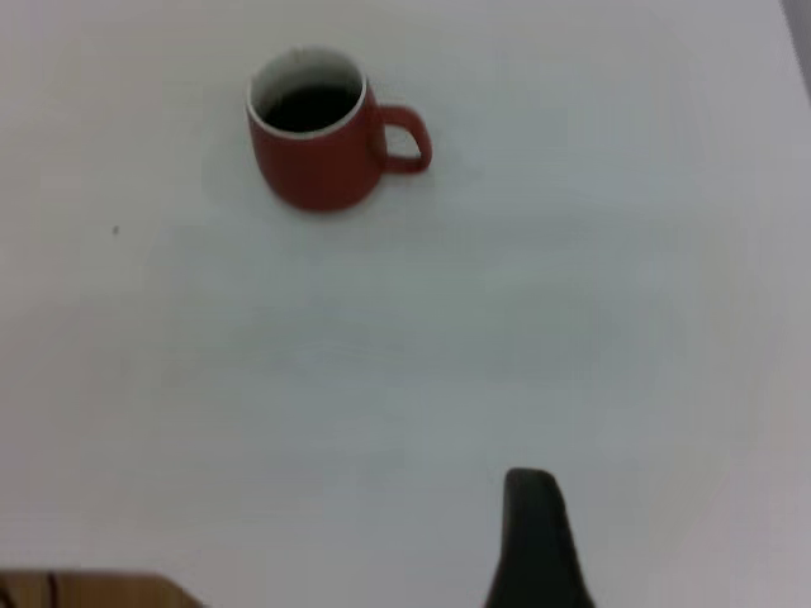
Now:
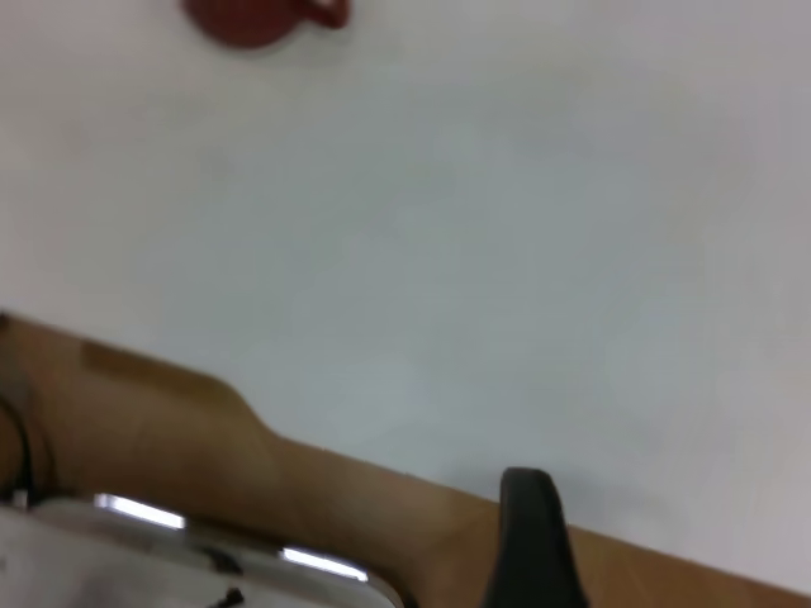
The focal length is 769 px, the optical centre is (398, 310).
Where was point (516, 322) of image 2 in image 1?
[446, 417]
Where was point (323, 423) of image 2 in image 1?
[270, 584]
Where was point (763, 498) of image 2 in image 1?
[754, 525]
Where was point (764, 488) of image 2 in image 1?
[751, 514]
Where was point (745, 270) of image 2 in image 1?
[648, 309]
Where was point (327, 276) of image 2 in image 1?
[240, 426]
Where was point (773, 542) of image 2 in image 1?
[783, 569]
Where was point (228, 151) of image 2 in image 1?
[113, 333]
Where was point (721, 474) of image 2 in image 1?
[703, 512]
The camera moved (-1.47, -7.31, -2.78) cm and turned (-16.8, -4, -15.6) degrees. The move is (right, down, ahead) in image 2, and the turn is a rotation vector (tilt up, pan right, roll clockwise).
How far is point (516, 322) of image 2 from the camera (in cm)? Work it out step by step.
Same point in image 1: (446, 417)
Lens distortion: small
Without the rotation = (446, 417) rotated by (16.8, 4, 15.6) degrees = (500, 209)
Shift in y = 209 − 322 = -113 px
Pixels from centre = 209 − 310 = -101 px
Depth = (focal length × move down − pixels from centre × move ahead) ÷ shift = (769 × (-7.31) − (-101) × (-2.78)) ÷ (-113) = (-5621.39 − 280.78) ÷ (-113) = -5902.17 ÷ (-113) = 52.2 cm
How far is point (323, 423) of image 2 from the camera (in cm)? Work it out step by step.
Same point in image 1: (270, 584)
Lens distortion: small
Without the rotation = (270, 584) rotated by (16.8, 4, 15.6) degrees = (294, 315)
Shift in y = 315 − 423 = -108 px
Pixels from centre = 315 − 310 = 5 px
Depth = (focal length × move down − pixels from centre × move ahead) ÷ shift = (769 × (-7.31) − 5 × (-2.78)) ÷ (-108) = (-5621.39 − (-13.9)) ÷ (-108) = -5607.49 ÷ (-108) = 51.9 cm
